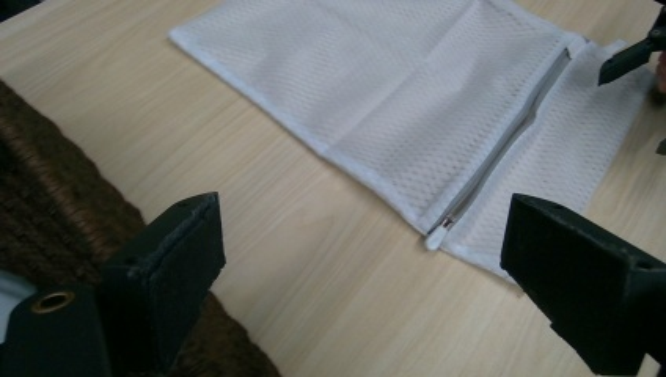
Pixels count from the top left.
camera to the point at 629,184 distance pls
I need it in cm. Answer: About 28.5 cm from the camera.
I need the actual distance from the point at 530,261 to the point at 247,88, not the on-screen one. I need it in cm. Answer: It comes to 27.5 cm.
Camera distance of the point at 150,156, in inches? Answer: Its depth is about 10.7 in.
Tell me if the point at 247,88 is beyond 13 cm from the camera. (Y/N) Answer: Y.
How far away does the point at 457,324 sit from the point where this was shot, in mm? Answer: The point at 457,324 sits about 231 mm away.
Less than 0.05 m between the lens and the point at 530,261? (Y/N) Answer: N.
